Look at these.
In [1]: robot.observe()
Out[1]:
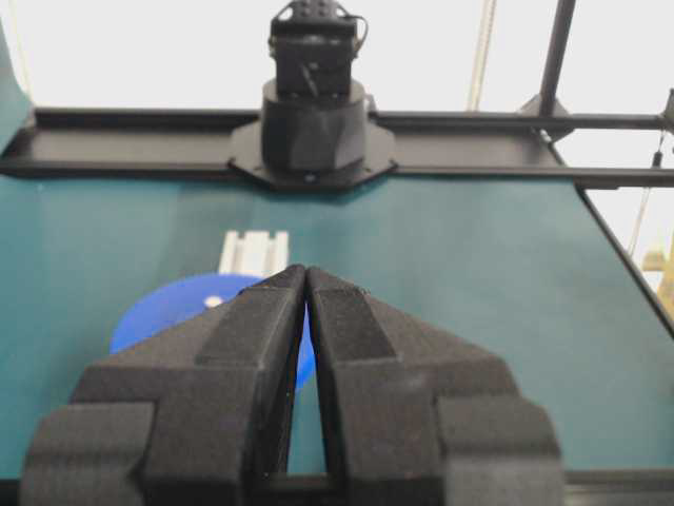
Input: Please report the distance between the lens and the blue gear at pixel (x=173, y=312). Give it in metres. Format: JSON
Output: {"answer_m": 0.546}
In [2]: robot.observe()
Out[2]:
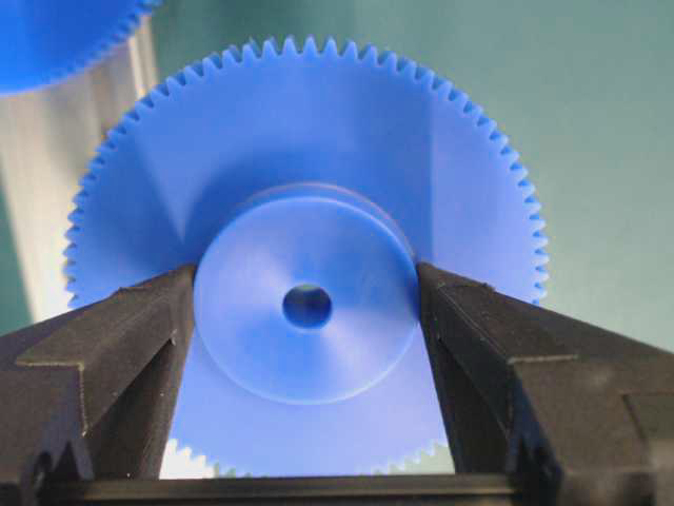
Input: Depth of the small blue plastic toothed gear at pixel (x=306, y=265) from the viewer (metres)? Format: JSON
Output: {"answer_m": 0.159}
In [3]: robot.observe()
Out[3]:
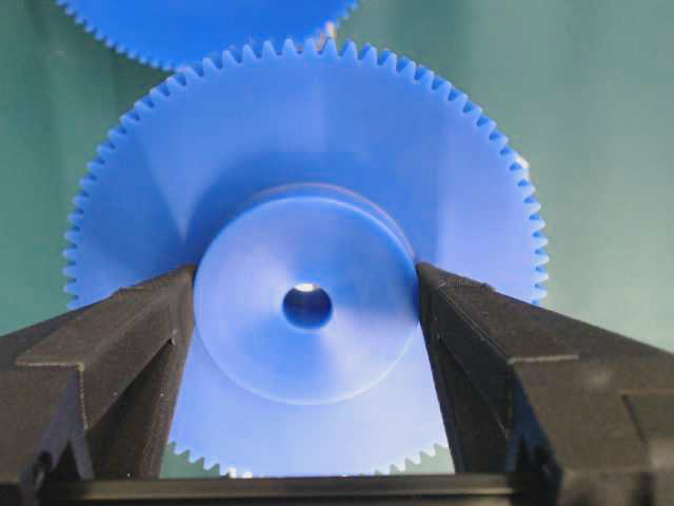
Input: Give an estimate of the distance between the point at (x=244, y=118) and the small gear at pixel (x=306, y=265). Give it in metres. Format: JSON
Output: {"answer_m": 0.038}
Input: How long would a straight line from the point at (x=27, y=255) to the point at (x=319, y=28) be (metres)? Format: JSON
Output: {"answer_m": 0.196}
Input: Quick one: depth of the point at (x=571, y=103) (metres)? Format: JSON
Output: {"answer_m": 0.318}
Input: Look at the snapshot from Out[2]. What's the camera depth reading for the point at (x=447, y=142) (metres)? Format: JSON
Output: {"answer_m": 0.166}
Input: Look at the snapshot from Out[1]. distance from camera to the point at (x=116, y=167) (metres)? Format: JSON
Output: {"answer_m": 0.854}
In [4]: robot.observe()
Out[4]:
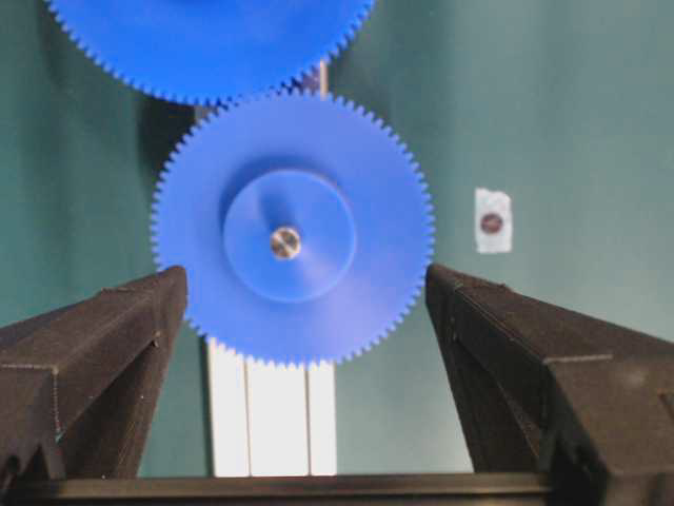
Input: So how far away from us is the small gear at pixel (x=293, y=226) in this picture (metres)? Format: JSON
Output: {"answer_m": 0.281}
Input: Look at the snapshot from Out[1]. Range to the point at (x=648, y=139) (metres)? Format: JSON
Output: {"answer_m": 1.063}
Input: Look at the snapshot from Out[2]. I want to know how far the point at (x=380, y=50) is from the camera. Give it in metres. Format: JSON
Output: {"answer_m": 0.284}
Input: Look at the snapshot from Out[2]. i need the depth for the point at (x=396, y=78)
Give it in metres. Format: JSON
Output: {"answer_m": 0.161}
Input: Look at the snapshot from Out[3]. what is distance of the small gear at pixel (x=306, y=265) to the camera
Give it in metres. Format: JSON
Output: {"answer_m": 0.158}
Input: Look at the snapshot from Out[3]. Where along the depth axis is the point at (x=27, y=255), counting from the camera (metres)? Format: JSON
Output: {"answer_m": 0.347}
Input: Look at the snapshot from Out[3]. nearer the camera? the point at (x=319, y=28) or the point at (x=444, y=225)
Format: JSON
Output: {"answer": "point at (x=444, y=225)"}
